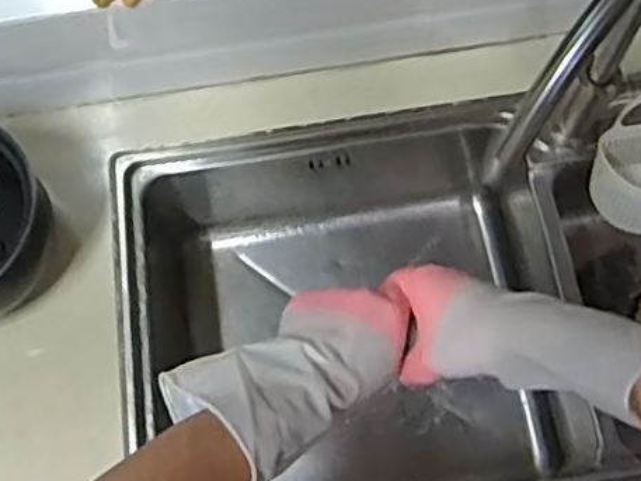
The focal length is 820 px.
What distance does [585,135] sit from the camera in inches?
35.71

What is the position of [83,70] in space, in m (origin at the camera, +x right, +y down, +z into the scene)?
(-0.273, -0.196, 0.935)

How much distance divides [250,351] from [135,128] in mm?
479

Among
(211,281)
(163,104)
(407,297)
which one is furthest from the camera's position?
(211,281)

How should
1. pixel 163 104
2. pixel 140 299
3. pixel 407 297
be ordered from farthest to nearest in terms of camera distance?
pixel 163 104 > pixel 140 299 > pixel 407 297

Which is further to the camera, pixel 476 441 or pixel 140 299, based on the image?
pixel 476 441

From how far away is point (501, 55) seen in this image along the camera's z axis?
0.947 metres

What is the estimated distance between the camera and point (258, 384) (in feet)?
1.814

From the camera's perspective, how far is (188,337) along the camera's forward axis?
1.033 m

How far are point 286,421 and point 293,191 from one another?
51.6 centimetres

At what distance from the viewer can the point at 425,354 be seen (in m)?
0.607

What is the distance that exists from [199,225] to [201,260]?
0.153 feet

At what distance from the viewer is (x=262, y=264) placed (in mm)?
1094

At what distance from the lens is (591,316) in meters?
0.542

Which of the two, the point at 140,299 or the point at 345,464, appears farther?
the point at 345,464

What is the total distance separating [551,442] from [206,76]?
0.589m

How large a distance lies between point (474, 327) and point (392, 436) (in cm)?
46.6

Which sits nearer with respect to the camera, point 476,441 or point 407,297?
point 407,297

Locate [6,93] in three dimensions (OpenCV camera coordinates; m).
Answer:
(-0.357, -0.168, 0.927)

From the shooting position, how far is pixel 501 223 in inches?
41.81

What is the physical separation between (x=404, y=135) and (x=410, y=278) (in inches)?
13.59

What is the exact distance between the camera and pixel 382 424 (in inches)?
39.96

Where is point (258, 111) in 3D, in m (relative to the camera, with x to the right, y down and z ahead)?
(-0.073, -0.154, 0.965)
